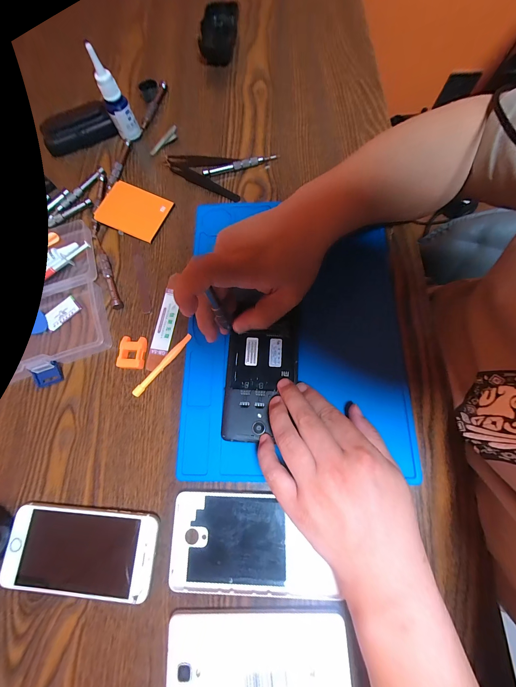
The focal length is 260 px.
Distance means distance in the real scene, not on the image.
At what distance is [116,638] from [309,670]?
0.161m

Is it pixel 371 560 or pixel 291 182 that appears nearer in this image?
pixel 371 560

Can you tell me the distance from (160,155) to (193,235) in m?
0.145

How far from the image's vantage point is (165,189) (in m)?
0.353

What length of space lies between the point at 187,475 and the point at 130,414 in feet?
0.283

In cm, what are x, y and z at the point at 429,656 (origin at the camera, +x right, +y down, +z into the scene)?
(10.6, 19.5, 16.3)

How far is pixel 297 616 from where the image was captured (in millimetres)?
215

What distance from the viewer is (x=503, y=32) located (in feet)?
2.019

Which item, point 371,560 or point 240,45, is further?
point 240,45

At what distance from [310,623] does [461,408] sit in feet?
0.746

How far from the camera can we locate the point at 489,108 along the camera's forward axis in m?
0.257

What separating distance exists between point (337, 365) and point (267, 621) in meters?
0.227

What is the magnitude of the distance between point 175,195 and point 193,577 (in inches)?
16.68

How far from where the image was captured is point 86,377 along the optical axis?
0.287 metres

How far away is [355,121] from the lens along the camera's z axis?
373 mm

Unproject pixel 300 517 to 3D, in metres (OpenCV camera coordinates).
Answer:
(0.033, 0.133, 0.201)

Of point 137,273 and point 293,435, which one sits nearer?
point 293,435

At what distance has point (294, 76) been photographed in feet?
1.286

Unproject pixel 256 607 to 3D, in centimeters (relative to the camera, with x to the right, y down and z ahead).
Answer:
(-0.1, 22.0, 21.9)

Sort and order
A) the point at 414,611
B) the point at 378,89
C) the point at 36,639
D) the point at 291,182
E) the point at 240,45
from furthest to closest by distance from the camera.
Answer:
the point at 240,45 > the point at 378,89 > the point at 291,182 > the point at 36,639 > the point at 414,611

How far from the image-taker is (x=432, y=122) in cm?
26.9

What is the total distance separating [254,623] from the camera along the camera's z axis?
215 millimetres

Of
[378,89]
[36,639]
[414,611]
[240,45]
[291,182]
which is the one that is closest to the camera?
[414,611]
